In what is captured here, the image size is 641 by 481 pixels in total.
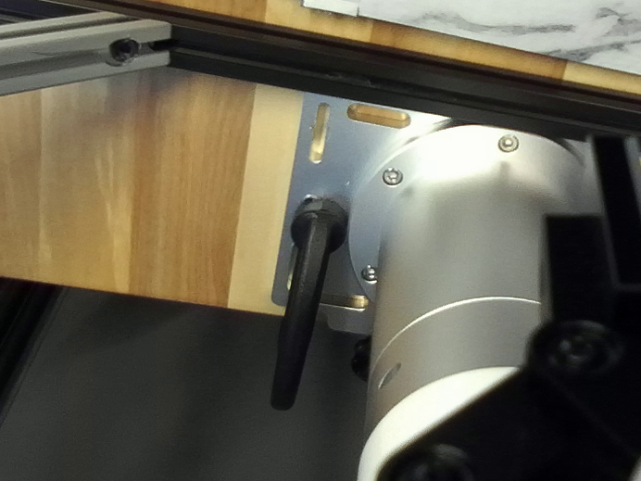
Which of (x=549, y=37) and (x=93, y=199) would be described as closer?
(x=549, y=37)

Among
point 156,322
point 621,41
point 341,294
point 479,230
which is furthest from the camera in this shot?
point 156,322

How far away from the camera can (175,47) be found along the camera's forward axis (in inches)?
16.43

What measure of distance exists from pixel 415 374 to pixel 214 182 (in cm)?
17.8

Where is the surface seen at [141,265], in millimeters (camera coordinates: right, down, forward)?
(-86, 11, 506)

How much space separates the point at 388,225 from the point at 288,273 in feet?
0.205

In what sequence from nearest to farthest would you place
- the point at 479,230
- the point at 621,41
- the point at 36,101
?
1. the point at 479,230
2. the point at 621,41
3. the point at 36,101

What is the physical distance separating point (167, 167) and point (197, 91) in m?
0.044

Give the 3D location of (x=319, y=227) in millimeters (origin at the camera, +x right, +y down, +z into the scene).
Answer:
(0, -6, 462)

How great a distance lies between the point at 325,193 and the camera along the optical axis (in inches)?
18.38

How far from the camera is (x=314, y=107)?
1.454 feet

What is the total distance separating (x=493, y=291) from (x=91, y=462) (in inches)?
24.35

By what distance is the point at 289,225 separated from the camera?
48.2 cm

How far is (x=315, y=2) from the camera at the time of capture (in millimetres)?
412

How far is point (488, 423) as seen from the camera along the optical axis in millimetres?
104

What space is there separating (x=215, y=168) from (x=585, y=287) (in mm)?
363

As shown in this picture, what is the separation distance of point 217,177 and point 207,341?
54.1 cm

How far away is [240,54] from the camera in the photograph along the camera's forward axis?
419mm

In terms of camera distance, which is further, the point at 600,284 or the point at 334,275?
the point at 334,275

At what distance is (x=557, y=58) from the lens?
16.37 inches

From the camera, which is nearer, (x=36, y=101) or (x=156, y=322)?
(x=36, y=101)

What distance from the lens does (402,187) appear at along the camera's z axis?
1.474ft

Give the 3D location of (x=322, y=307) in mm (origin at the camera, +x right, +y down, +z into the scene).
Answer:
(2, 33, 500)
